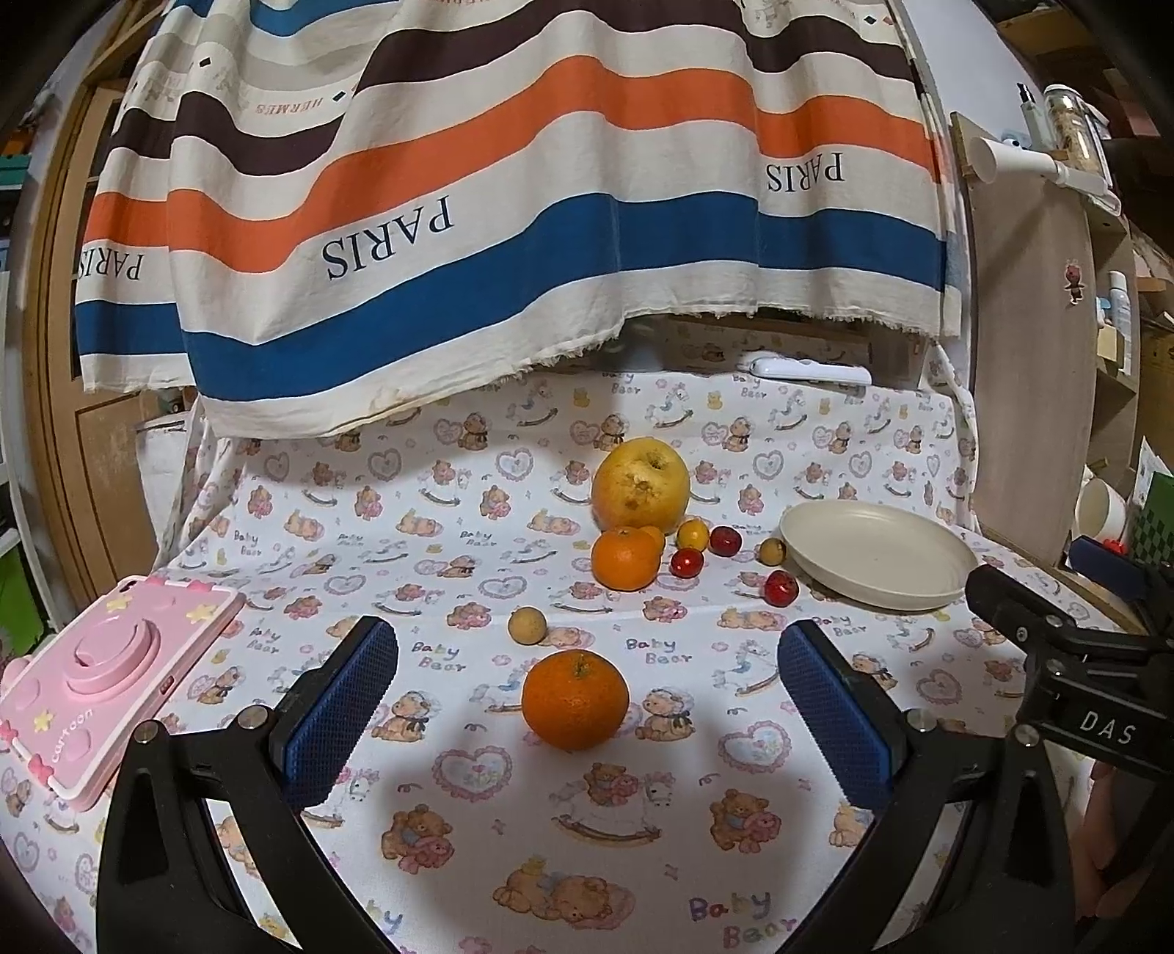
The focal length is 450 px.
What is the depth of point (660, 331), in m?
0.428
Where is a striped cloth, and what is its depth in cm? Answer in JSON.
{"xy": [356, 210], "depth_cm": 29.9}
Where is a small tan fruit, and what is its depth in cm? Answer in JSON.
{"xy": [527, 624], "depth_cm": 25.9}
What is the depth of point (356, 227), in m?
0.307
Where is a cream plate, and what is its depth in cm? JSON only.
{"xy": [890, 558], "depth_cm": 33.9}
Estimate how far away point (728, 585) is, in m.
0.326
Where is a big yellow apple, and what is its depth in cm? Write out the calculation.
Position in the image: (642, 481)
Edge pixels: (593, 481), (689, 486)
Size in the image = √((689 - 593)² + (486 - 481)²) = 96 px
Physical size ≈ 8.4 cm
Depth = focal length · physical size / size in the image = 450 · 8.4 / 96 = 39.4 cm
